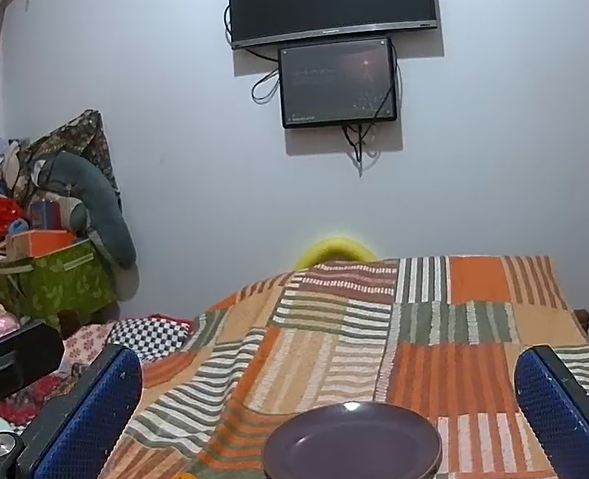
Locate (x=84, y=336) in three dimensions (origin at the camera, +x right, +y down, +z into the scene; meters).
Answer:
(-0.612, 0.281, 1.167)

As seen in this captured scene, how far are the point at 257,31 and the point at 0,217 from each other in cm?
125.6

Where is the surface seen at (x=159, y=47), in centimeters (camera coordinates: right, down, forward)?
(-55.2, -76.4, 160.9)

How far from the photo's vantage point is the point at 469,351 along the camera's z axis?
2.052 ft

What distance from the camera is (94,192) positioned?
165.4 cm

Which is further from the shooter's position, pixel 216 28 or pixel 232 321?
pixel 216 28

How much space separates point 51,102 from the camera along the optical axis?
5.873 ft

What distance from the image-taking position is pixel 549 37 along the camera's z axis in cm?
125.7

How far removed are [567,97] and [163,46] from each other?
1.551 metres

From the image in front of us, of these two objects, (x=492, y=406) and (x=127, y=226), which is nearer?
(x=492, y=406)

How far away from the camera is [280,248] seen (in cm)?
166.9

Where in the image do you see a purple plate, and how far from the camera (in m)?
[353, 452], 0.451 m

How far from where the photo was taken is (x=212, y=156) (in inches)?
65.04

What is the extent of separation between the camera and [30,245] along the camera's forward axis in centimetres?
140.1

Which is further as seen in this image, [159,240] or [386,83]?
[159,240]

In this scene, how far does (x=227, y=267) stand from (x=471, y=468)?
4.691ft

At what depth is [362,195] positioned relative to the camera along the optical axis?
5.092 ft

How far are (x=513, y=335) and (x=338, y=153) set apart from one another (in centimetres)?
102.8
